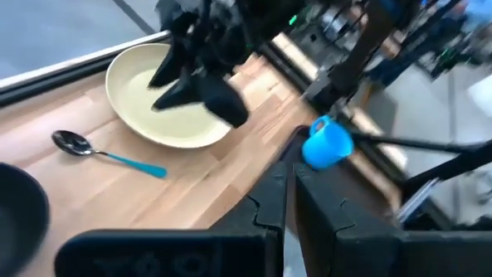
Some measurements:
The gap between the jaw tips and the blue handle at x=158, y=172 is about 406 mm.
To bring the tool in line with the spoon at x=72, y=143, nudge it left.
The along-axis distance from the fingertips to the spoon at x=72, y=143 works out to 273 mm.
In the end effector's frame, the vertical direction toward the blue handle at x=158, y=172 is down.
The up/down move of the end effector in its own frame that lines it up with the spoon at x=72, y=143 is 101 mm down.
